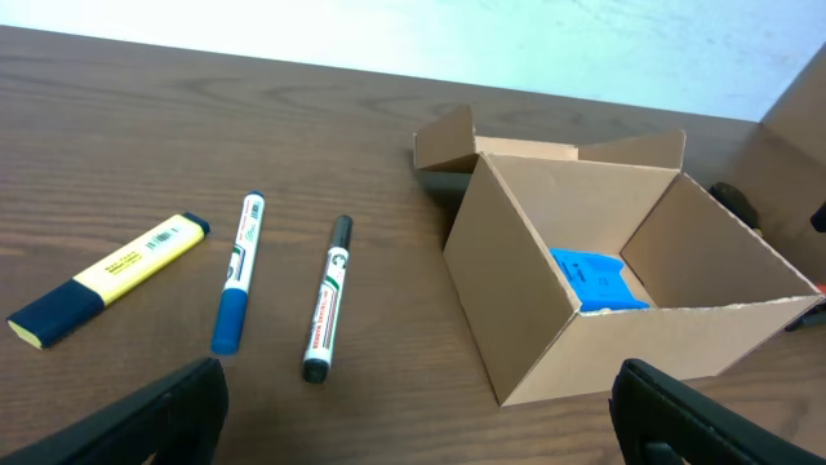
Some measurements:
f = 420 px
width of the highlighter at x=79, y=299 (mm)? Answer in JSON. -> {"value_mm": 24}
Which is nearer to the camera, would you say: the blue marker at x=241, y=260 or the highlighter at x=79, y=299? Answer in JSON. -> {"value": "highlighter"}
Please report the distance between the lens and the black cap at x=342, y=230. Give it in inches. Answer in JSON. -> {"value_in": 12.7}
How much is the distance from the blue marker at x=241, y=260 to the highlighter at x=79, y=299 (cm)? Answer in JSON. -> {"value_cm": 8.8}
